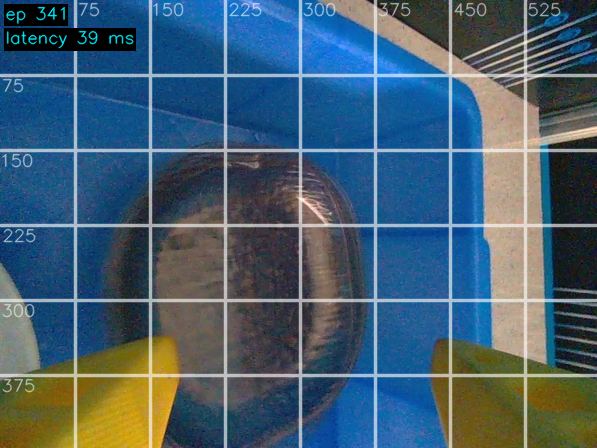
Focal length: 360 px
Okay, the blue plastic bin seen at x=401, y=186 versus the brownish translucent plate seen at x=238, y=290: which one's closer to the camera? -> The brownish translucent plate.
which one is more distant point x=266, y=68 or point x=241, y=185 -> Point x=241, y=185.
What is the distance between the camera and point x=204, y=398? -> Around 165 millimeters.
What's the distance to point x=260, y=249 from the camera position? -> Around 190 millimeters.
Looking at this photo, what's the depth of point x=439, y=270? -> Around 196 millimeters.
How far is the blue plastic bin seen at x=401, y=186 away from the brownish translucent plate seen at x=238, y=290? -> Around 108 millimeters.
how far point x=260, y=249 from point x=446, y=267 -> Around 99 millimeters.
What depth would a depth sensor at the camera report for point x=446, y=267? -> Around 193 millimeters.
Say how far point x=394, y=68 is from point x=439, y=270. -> Around 109 millimeters.
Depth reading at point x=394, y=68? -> Around 142 millimeters.
